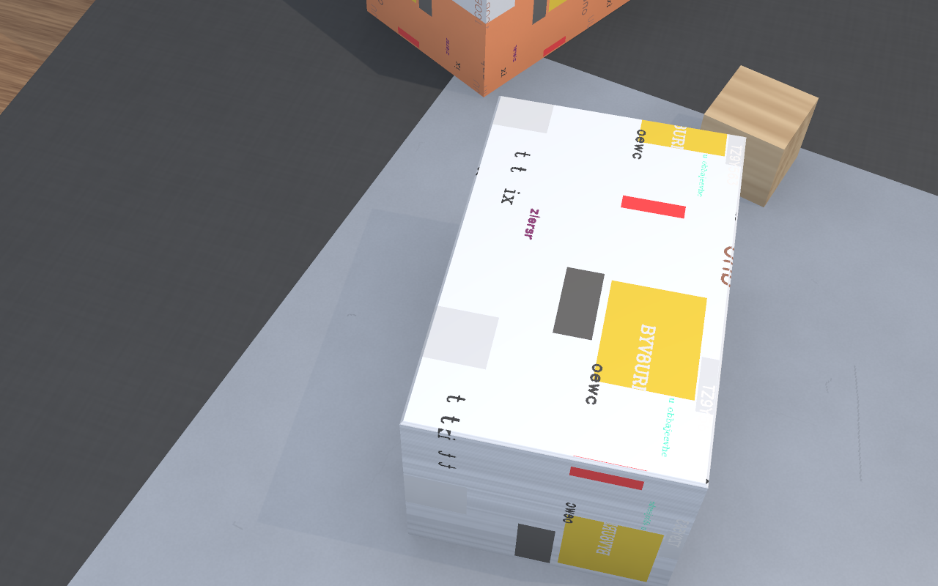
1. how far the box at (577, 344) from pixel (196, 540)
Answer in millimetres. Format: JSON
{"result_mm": 131}
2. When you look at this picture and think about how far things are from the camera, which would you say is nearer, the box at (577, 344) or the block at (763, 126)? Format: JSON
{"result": "box"}
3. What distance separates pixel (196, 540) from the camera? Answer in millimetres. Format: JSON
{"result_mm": 327}
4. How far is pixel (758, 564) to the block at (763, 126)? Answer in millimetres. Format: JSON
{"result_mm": 154}
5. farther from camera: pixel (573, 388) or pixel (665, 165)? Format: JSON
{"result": "pixel (665, 165)"}
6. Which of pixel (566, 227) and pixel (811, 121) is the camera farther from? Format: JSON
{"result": "pixel (811, 121)"}
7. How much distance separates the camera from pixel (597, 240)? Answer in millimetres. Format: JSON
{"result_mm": 309}
